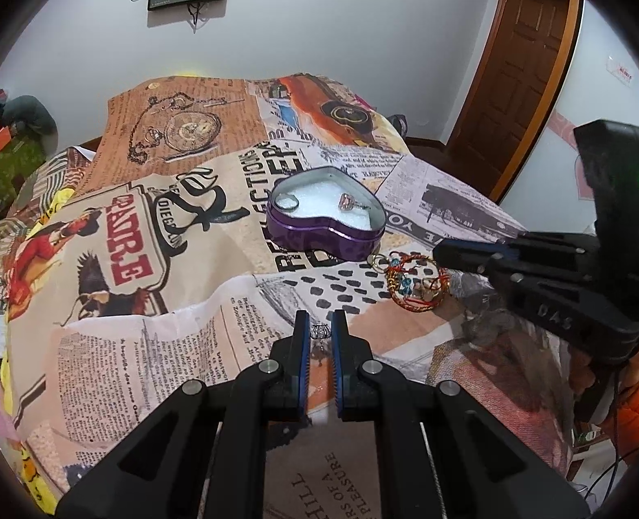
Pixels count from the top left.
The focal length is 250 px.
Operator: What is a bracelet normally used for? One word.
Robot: Adornment
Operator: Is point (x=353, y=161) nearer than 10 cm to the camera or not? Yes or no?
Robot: No
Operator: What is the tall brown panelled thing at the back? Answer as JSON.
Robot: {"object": "door"}
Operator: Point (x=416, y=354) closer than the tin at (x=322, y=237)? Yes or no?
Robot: Yes
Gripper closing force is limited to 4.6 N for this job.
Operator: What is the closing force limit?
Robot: The closing force limit is 4.6 N.
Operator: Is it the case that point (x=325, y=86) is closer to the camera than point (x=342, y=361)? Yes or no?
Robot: No
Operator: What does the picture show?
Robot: A black robot gripper holds a small ring above a bed with a newspaper-print cover, where an open purple box and some bracelets lie, with a second gripper at the right.
